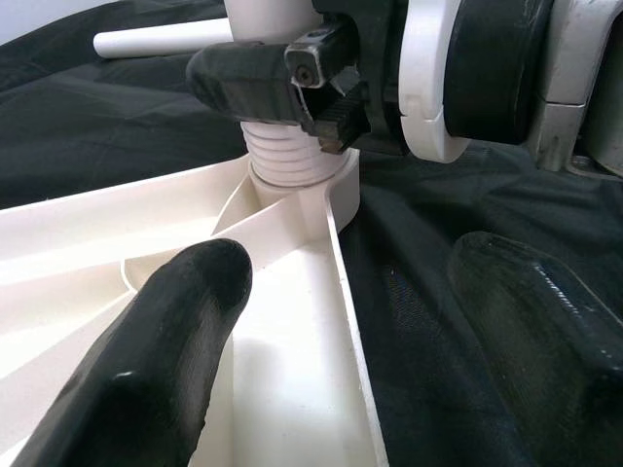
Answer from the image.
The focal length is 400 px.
3D dist the spot at column 463, row 83 to the spot at column 515, row 305 (m): 0.06
3D dist the spot at column 323, row 42 to the spot at column 230, row 303 (m): 0.07
3D dist the spot at column 181, row 179 to the spot at column 323, row 406 (m): 0.12
the spot at column 463, row 83 depth estimate (m): 0.10
